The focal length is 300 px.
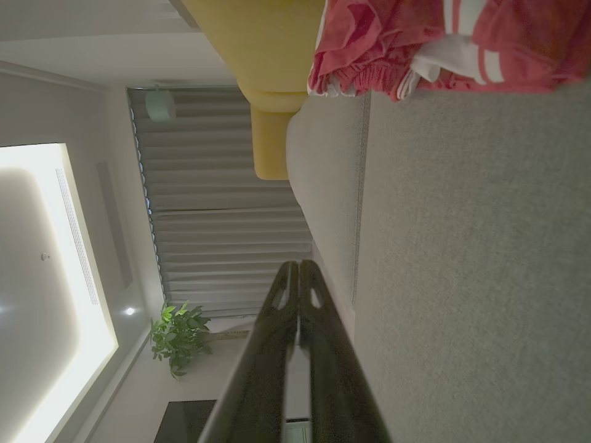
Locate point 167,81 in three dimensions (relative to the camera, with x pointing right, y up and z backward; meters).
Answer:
(-1.284, 1.404, -3.139)

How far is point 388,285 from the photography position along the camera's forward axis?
283mm

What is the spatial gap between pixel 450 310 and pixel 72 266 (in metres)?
3.452

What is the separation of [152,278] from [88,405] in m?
1.614

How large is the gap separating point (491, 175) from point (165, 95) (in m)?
3.405

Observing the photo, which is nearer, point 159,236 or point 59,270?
point 59,270

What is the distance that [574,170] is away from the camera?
113 mm

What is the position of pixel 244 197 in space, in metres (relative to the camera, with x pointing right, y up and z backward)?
(-0.632, 0.290, -3.811)

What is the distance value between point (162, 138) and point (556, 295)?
3964 millimetres

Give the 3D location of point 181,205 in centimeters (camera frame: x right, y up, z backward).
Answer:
(-142.3, 19.9, -380.4)

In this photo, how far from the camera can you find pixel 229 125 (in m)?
3.582

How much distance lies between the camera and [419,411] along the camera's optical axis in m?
0.220

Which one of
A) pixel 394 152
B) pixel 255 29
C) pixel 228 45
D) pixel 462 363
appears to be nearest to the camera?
pixel 462 363

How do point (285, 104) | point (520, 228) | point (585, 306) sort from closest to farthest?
1. point (585, 306)
2. point (520, 228)
3. point (285, 104)

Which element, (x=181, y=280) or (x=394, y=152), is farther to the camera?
(x=181, y=280)

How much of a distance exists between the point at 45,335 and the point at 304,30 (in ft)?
10.253

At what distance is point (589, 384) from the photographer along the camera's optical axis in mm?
104

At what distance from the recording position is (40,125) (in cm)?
247.2

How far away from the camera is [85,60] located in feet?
6.971

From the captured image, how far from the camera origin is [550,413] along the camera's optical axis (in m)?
0.118

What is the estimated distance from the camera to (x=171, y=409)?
2.690 metres

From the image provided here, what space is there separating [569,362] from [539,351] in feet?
0.044

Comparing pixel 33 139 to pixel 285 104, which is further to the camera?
pixel 33 139
